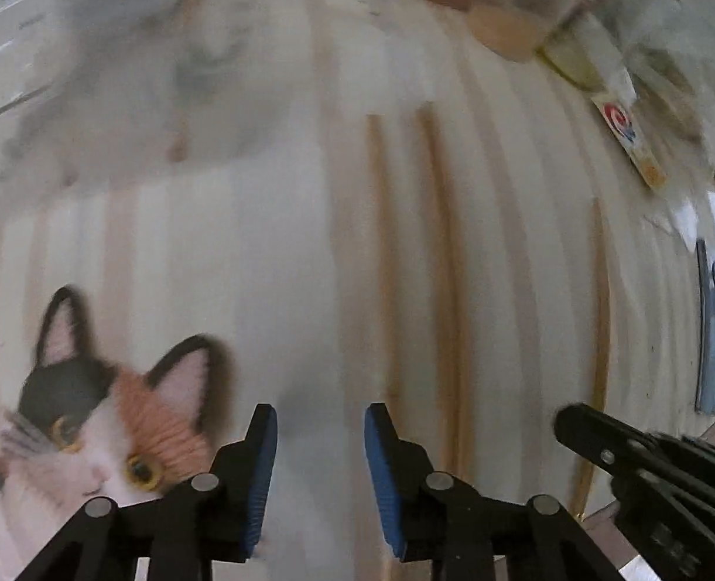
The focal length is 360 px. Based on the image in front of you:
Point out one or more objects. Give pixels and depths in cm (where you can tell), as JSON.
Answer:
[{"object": "clear plastic organiser", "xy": [40, 81]}, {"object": "striped placemat", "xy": [302, 250], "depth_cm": 14.4}, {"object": "printed calico cat", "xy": [102, 437], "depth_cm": 10.8}, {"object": "single stick", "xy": [387, 296], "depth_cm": 15.1}]

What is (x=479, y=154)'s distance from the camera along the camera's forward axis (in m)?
0.178

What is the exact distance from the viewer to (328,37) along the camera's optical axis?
164mm

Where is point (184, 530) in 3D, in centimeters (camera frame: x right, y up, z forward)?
(-3.4, -4.9, 5.5)

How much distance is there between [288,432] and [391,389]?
0.150 ft

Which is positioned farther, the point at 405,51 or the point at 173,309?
the point at 405,51

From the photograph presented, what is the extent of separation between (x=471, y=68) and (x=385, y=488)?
230mm

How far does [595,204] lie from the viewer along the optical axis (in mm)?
205

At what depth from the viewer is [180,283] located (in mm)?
128

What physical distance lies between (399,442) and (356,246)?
8.3cm

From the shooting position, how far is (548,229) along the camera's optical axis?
0.610 ft

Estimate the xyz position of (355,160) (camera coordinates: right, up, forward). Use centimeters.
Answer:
(0.0, 5.9, 15.6)

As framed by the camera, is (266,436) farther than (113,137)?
No

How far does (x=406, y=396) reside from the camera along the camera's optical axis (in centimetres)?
14.8

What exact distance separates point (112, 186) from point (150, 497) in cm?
13.3

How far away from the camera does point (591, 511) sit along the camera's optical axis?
0.563 feet

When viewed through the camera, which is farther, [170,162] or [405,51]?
[405,51]

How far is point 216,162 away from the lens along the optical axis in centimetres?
13.9
